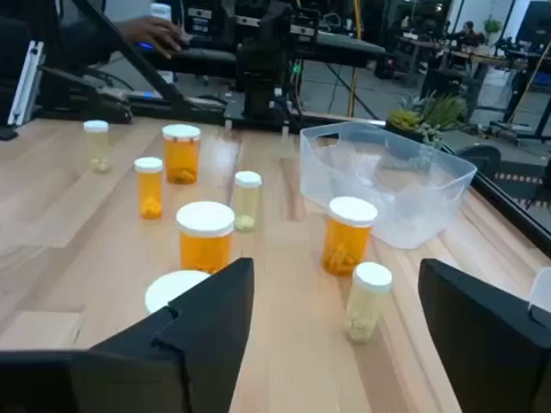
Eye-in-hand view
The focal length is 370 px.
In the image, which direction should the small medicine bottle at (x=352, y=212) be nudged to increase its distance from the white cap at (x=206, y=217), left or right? Right.
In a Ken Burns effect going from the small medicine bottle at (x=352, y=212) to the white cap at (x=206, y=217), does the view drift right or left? Left.
